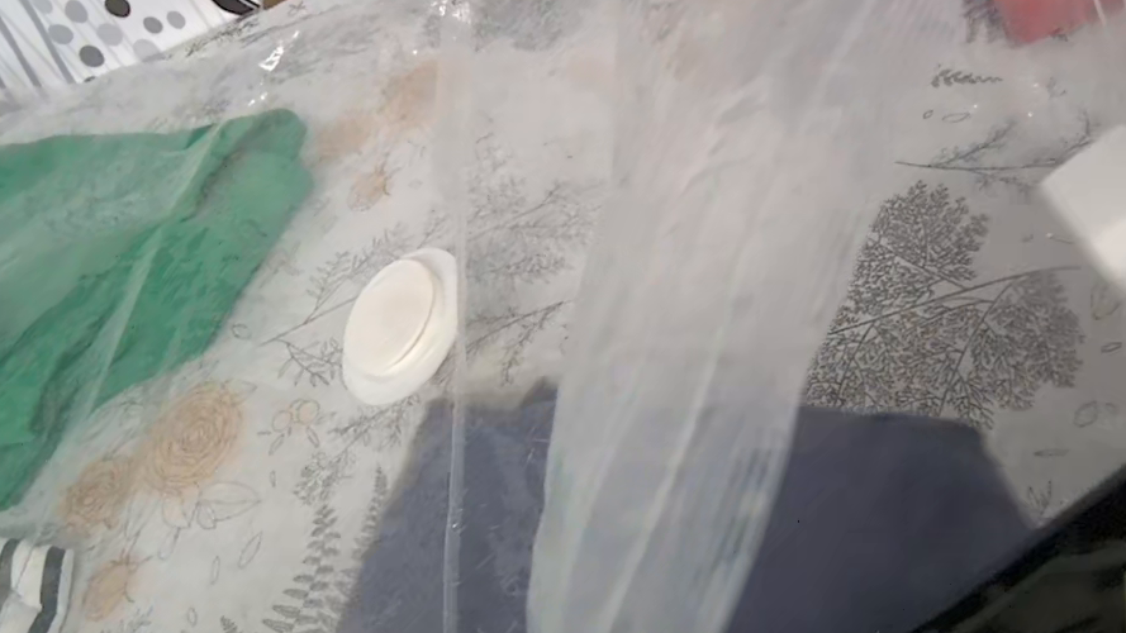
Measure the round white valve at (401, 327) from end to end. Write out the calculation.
True size ≈ 6.4 cm
Opposite edges: (367, 404), (438, 249)
Size in the image = √((438 − 367)² + (404 − 249)²) = 170 px
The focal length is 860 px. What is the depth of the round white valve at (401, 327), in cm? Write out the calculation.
Depth = focal length × true size / size in the image = 860 × 6.4 / 170 = 32.4 cm
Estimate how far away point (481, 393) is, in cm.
29.9
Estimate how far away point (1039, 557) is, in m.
0.138
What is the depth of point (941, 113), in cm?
30.6
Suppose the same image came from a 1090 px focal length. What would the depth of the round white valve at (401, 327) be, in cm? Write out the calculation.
Depth = focal length × true size / size in the image = 1090 × 6.4 / 170 = 41.0 cm
